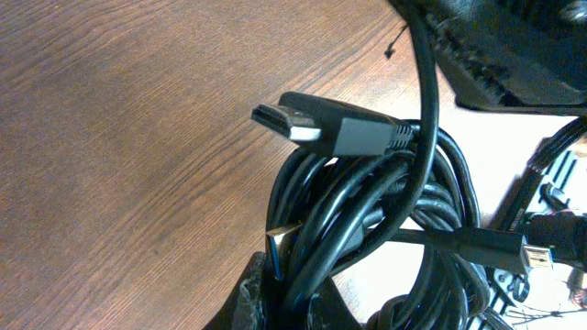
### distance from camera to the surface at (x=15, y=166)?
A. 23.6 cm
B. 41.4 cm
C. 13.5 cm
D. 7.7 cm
A.

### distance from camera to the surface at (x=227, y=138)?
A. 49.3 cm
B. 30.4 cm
B.

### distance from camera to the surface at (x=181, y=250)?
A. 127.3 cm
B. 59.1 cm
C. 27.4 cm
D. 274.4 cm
C.

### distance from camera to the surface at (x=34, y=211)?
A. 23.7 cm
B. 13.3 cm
A.

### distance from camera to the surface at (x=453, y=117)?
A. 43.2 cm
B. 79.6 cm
A.

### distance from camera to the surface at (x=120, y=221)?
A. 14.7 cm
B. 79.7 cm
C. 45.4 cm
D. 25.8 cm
D.

